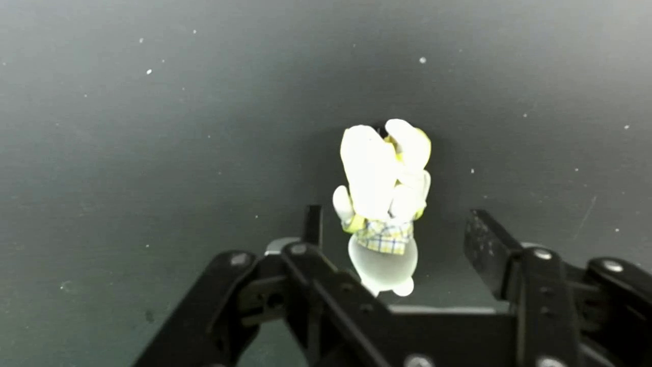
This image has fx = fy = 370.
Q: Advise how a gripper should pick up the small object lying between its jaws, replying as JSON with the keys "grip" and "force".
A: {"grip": "close the jaws on both sides of its body", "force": "gentle"}
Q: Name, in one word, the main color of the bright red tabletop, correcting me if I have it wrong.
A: Black
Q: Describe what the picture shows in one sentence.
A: A small, mostly white figurine with yellow and checkered details lies on a dark, speckled surface near the black jaws of a gripper.
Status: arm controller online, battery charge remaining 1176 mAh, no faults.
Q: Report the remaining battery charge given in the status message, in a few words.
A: 1176 mAh remaining
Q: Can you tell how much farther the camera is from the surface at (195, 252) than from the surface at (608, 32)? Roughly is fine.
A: 6 cm
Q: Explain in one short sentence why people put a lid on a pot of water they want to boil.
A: A lid traps heat, so the water boils faster.
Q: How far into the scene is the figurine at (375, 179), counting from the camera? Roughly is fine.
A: 16 cm
